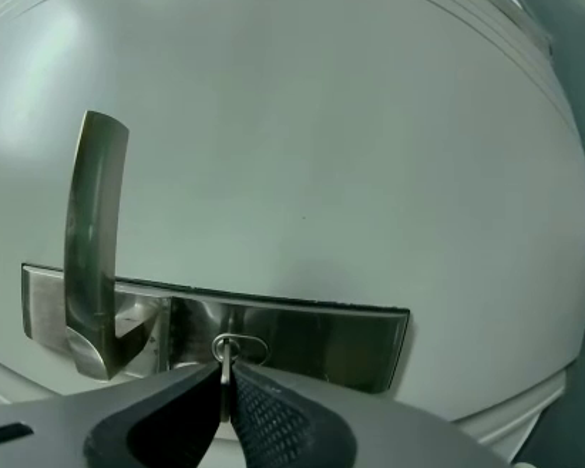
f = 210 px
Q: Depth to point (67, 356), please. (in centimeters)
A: 9.8
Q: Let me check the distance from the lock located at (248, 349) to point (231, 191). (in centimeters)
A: 10.7
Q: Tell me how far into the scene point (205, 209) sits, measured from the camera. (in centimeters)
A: 13.6
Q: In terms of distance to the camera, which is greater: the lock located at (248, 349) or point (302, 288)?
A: point (302, 288)
